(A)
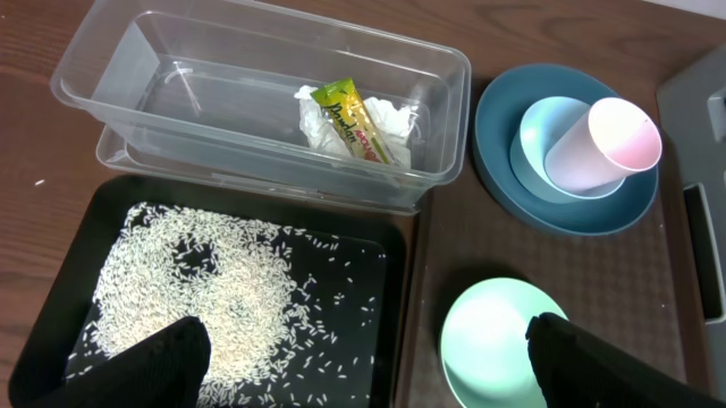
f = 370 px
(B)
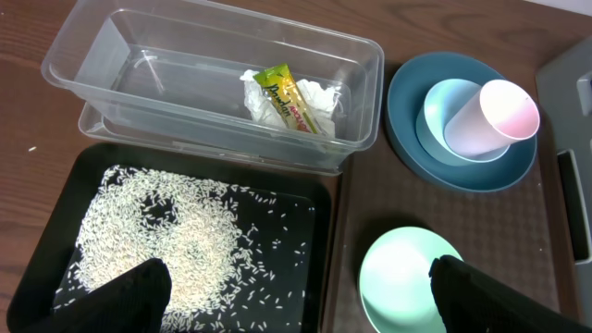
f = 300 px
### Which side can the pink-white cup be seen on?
right

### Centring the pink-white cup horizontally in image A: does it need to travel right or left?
left

